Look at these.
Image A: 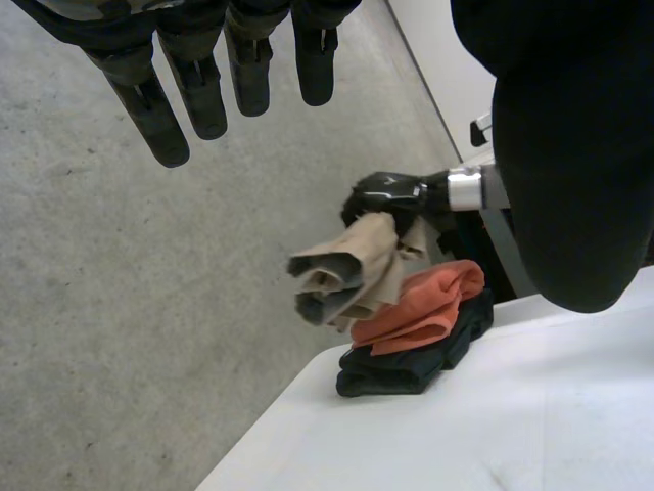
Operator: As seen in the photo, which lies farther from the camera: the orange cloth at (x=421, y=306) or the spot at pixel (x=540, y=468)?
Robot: The orange cloth at (x=421, y=306).
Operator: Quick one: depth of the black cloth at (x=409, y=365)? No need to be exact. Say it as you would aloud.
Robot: Fifty-nine centimetres.
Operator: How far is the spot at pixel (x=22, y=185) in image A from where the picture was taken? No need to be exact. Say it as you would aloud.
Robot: Sixty-one centimetres.
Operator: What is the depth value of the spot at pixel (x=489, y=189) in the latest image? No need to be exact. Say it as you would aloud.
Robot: Fifty-five centimetres.
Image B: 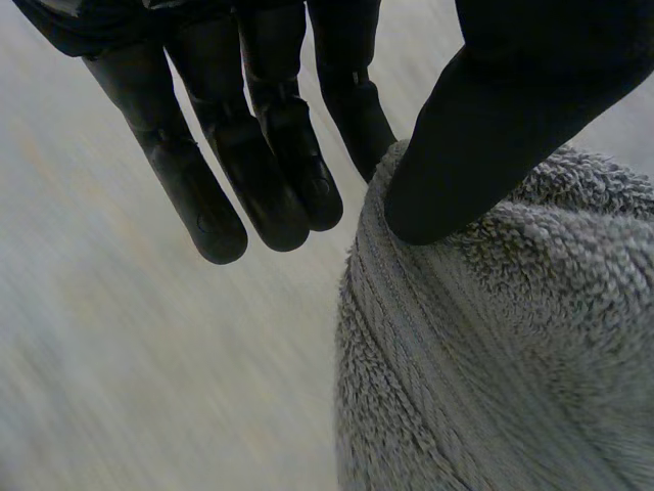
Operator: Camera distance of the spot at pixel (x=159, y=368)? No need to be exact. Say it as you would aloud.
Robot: Forty-nine centimetres.
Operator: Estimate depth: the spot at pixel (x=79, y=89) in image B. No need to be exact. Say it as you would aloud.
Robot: Fifty-one centimetres.
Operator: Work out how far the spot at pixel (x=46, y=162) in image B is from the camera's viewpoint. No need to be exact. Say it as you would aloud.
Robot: Forty-nine centimetres.
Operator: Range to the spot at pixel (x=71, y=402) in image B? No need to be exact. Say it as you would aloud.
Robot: Forty-seven centimetres.
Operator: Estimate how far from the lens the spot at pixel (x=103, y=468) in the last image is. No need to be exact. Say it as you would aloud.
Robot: Forty-six centimetres.
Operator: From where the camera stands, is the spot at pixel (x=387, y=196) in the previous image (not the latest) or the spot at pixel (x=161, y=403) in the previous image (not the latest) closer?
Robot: The spot at pixel (x=387, y=196) in the previous image (not the latest).
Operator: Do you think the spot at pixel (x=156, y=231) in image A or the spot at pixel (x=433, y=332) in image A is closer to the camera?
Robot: The spot at pixel (x=433, y=332) in image A.
